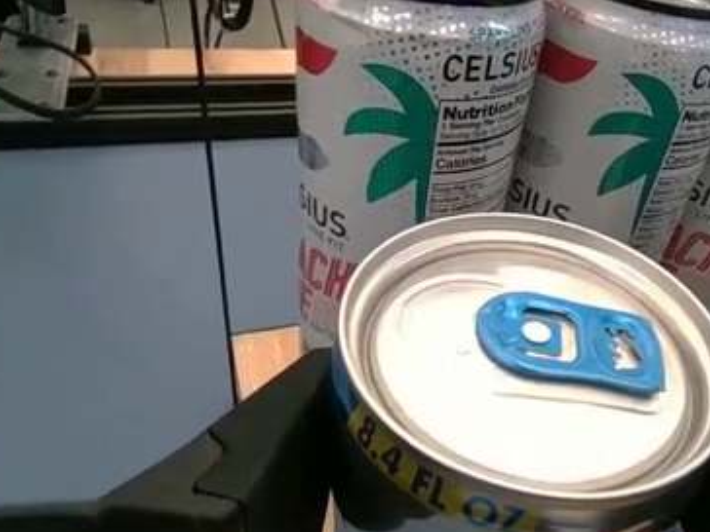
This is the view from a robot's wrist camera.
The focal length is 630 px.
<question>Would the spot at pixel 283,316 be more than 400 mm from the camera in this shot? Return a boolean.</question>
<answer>False</answer>
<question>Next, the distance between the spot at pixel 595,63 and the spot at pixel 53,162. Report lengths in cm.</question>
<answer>34.8 cm.</answer>
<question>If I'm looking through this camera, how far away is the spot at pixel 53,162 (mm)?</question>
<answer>406 mm.</answer>
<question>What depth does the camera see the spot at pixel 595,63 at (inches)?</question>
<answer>5.8 in.</answer>
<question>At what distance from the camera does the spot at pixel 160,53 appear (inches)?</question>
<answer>19.4 in.</answer>
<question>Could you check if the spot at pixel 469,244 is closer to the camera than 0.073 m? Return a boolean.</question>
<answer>False</answer>
